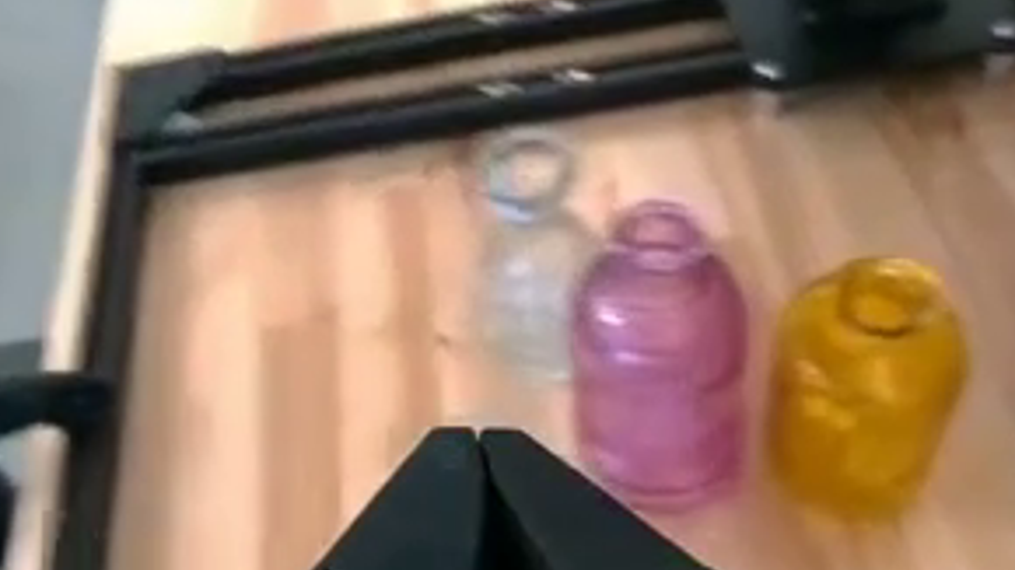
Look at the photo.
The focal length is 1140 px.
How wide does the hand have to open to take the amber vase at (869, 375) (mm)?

58 mm

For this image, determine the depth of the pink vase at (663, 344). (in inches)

14.6 in

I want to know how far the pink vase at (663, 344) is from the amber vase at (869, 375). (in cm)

6.6 cm

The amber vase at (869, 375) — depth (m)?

0.363 m

